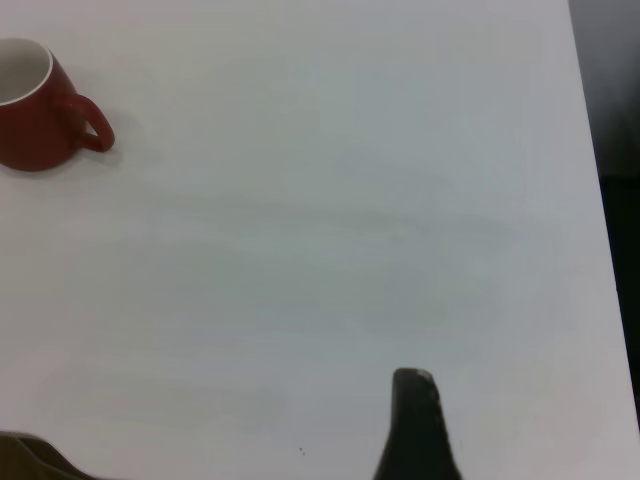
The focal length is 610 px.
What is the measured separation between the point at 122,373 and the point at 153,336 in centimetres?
3.5

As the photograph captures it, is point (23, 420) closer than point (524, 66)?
Yes

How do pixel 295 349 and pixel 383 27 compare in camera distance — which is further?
pixel 383 27

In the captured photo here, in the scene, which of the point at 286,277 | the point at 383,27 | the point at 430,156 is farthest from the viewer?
the point at 383,27

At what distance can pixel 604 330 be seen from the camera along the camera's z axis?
488mm

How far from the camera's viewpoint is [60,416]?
451 millimetres

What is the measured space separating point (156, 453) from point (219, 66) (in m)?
0.378

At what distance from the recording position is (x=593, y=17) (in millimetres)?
838

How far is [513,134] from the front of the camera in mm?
582

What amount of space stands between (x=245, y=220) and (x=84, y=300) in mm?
147

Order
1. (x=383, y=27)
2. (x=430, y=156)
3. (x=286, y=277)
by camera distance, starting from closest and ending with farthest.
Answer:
1. (x=286, y=277)
2. (x=430, y=156)
3. (x=383, y=27)

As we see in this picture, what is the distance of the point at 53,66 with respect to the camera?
1.640 feet

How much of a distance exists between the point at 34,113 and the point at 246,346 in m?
0.253

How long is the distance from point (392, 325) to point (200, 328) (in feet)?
0.502

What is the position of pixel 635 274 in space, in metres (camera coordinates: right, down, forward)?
(0.408, 0.037, 0.781)

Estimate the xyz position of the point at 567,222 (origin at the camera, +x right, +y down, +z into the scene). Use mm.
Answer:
(221, -20, 535)

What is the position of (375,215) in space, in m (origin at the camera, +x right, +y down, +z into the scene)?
(0.054, -0.026, 0.537)

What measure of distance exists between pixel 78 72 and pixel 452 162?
0.379 m

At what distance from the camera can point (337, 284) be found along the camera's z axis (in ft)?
1.654

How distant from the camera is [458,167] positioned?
56.3 centimetres

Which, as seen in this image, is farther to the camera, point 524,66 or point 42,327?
point 524,66

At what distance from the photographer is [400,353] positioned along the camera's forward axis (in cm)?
47.6

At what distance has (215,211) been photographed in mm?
537
